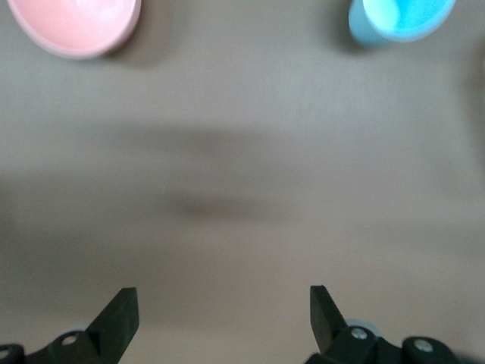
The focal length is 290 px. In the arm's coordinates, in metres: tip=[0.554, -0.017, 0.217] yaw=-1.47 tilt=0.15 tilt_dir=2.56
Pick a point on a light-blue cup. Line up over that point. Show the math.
Light-blue cup: pixel (405, 23)
Where the gripper would land: (249, 191)
Offset right in the picture ~ 0.163 m
Offset up in the picture ~ 0.187 m
Picture right, in the arm's axes = (cos(yaw), sin(yaw)) = (cos(-1.47), sin(-1.47)) = (0.101, -0.995)
Picture up, in the arm's axes = (-sin(yaw), cos(yaw)) = (0.995, 0.101)
Move = offset right * picture right + offset up * picture up = 0.163 * (0.101, -0.995) + 0.187 * (0.995, 0.101) = (0.203, -0.143) m
New position = tip + move = (0.554, -0.017) + (0.203, -0.143) = (0.757, -0.160) m
Distance to move = sqrt(0.203**2 + (-0.143)**2) = 0.248 m
Lined up to begin with (within 0.02 m)? 0.248 >= 0.02, so no
